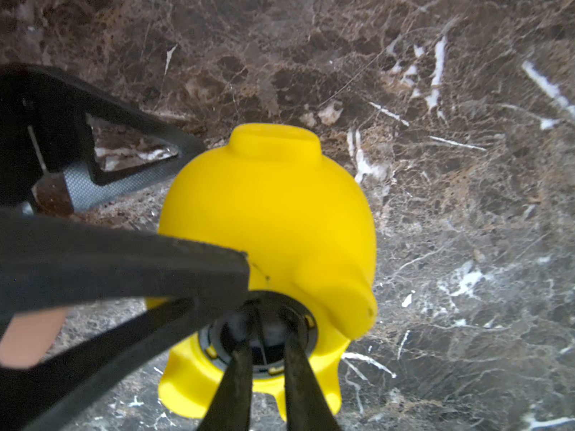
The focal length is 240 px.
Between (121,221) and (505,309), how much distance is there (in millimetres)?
307

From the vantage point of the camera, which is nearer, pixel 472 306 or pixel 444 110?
pixel 444 110

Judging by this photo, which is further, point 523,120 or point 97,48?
point 523,120

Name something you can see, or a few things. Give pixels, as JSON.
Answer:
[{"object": "black plug", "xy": [273, 317]}]

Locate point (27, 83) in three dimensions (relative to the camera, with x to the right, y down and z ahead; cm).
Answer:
(-11.4, -5.4, 9.6)

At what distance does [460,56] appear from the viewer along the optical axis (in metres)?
0.163

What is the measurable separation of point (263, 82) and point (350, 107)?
0.195 ft

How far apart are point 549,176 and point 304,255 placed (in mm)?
207

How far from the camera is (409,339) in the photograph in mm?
210

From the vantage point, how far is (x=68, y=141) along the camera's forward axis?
0.366 feet

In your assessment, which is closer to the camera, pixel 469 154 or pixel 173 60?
pixel 173 60

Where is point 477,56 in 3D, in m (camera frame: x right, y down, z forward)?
(0.120, -0.094, 0.163)

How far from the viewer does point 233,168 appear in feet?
0.285

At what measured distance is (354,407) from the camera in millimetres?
223

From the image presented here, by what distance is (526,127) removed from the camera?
17.6cm

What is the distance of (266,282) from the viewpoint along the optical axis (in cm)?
8.1

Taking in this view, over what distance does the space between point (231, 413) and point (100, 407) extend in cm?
24.7

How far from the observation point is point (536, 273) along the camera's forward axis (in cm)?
20.2
